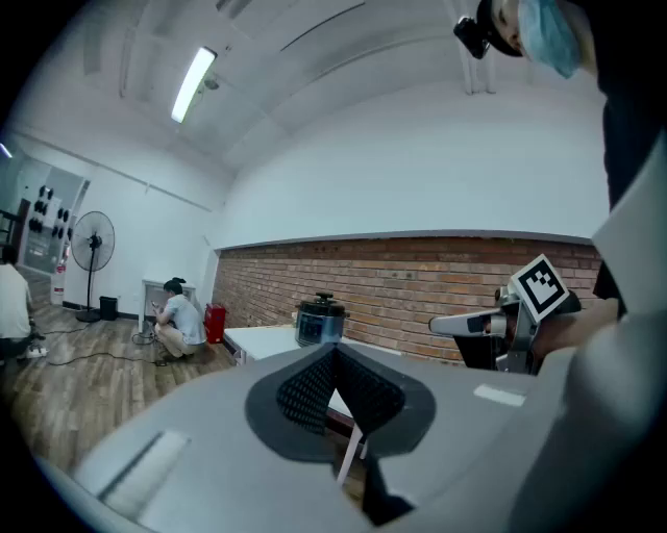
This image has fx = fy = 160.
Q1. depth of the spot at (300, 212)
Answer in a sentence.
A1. Relative to the camera, the spot at (300, 212) sits at a depth of 130 centimeters.

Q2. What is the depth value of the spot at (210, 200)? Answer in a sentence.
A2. The spot at (210, 200) is at a depth of 234 centimeters.

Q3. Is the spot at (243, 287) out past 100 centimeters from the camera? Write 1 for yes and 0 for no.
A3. 1

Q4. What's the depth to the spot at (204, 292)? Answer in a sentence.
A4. The distance between the lens and the spot at (204, 292) is 230 centimeters.

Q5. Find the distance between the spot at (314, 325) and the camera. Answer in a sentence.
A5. From where the picture was taken, the spot at (314, 325) is about 70 centimeters away.

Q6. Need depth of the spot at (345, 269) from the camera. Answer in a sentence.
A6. From the viewpoint of this photo, the spot at (345, 269) is 112 centimeters away.

